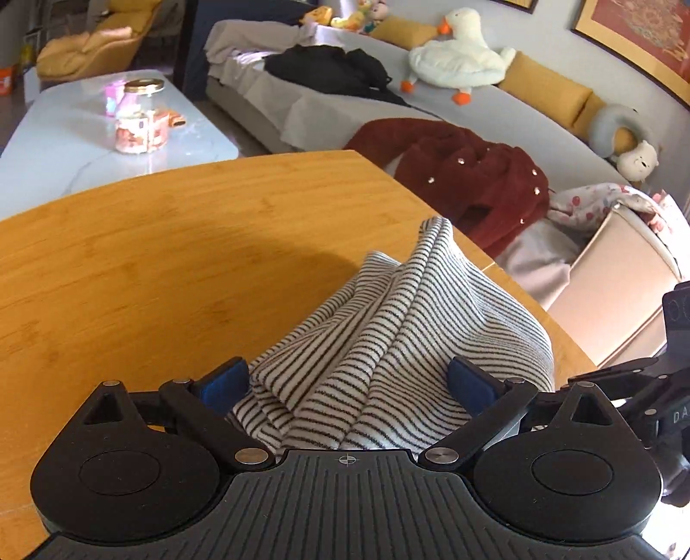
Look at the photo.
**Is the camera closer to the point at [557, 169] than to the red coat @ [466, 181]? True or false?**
false

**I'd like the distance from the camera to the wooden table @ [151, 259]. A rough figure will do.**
Maybe 21 centimetres.

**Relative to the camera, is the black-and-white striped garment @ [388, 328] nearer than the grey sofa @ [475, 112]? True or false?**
true

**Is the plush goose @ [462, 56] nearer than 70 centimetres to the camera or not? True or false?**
false

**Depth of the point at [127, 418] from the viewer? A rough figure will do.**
It's about 7 centimetres away.

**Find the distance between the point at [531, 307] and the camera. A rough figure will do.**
It's 32 centimetres away.

